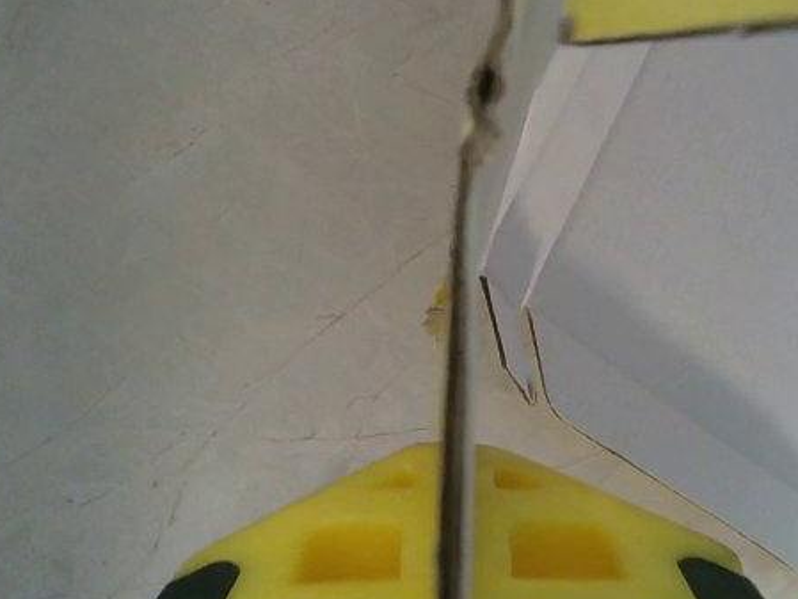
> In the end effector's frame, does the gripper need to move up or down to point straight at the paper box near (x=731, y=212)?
down
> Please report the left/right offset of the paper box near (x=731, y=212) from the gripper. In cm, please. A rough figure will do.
11 right
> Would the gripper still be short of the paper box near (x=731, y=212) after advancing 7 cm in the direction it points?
yep
